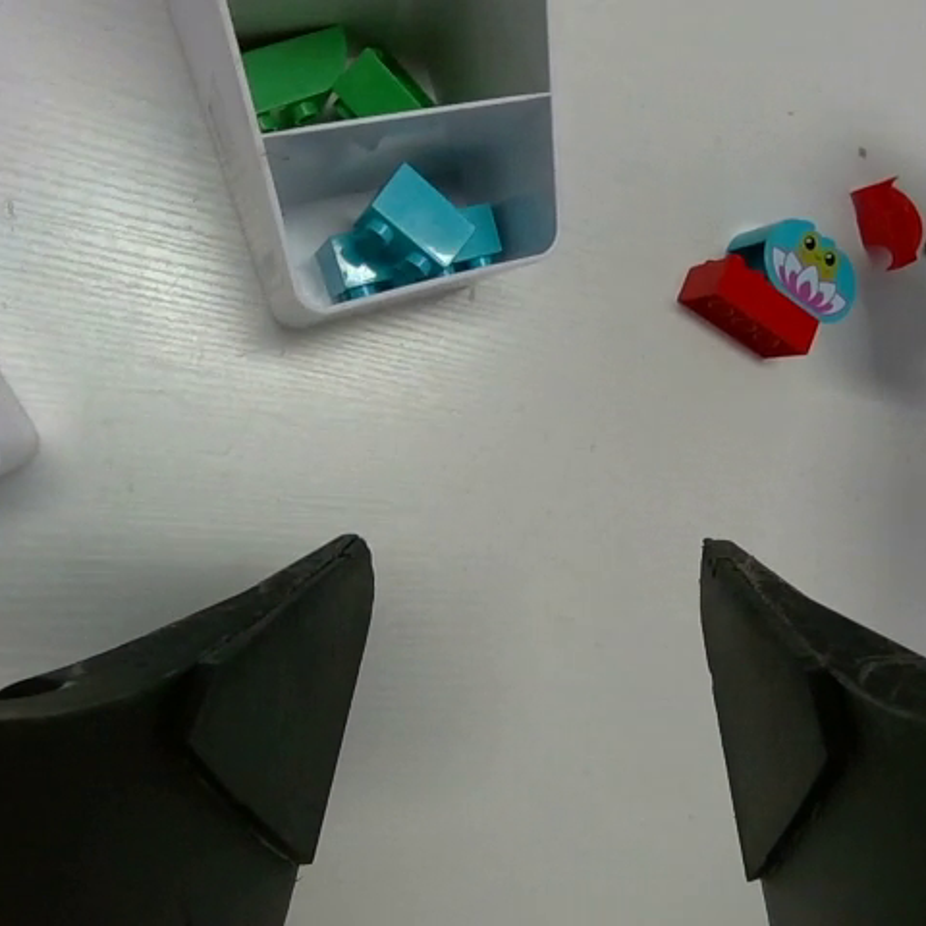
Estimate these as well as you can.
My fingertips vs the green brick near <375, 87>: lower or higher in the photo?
Lower
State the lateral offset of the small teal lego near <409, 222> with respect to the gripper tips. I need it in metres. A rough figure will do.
Left: 0.05 metres
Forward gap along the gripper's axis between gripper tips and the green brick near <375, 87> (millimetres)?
~187 millimetres
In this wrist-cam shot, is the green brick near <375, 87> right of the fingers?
No
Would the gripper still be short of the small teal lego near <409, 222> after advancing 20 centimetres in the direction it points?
No
